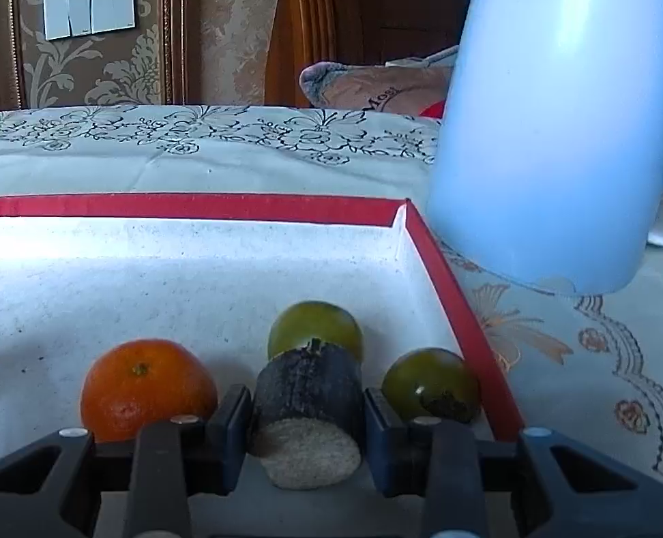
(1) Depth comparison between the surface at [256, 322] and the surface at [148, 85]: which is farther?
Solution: the surface at [148, 85]
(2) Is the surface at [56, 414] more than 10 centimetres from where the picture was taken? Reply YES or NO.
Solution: YES
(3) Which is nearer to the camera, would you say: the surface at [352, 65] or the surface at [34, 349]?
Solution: the surface at [34, 349]
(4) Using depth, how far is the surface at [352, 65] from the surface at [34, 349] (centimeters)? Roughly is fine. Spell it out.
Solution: one hundred two centimetres
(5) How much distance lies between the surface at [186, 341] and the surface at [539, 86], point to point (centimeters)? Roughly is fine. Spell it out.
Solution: twenty-one centimetres
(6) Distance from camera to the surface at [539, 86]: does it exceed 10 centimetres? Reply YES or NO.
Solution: YES
